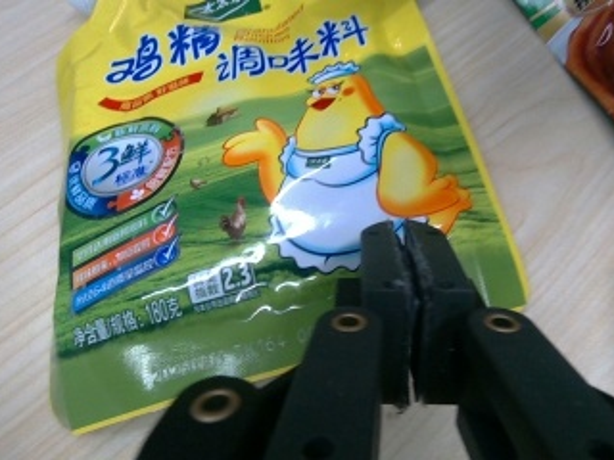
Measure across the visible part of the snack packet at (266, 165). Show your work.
Real size ~ 13.3 cm
Endpoints: (63, 224), (459, 110)
Size in pixels = sqrt((459 - 63)**2 + (224 - 110)**2) = 412 px
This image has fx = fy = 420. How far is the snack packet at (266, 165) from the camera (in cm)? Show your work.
Depth = focal length * real size / size in pixels = 420 * 13.3 / 412 = 13.6 cm
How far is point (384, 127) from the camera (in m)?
0.131
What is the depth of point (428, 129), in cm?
13.9
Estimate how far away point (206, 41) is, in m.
0.161
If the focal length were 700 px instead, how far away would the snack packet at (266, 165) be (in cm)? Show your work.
Depth = focal length * real size / size in pixels = 700 * 13.3 / 412 = 22.6 cm
